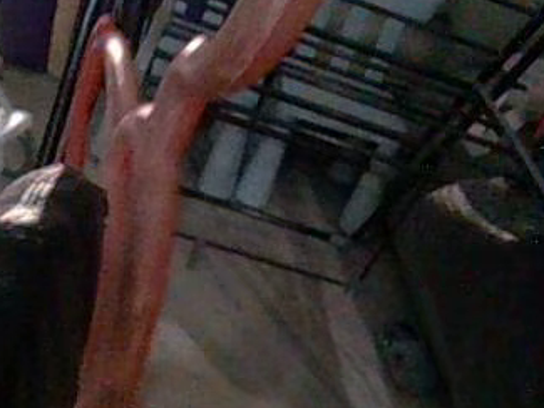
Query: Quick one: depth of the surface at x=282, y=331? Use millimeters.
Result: The camera is 1184 mm from the surface at x=282, y=331.
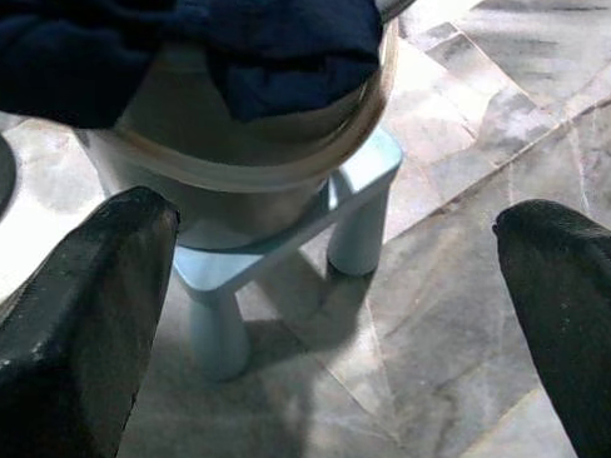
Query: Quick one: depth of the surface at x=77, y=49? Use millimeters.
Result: The camera is 195 mm from the surface at x=77, y=49.
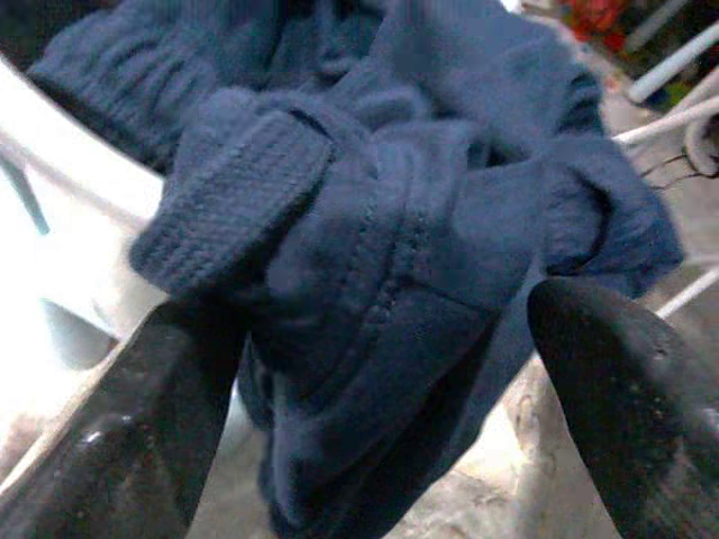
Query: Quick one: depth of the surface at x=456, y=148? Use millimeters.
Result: The camera is 92 mm from the surface at x=456, y=148.
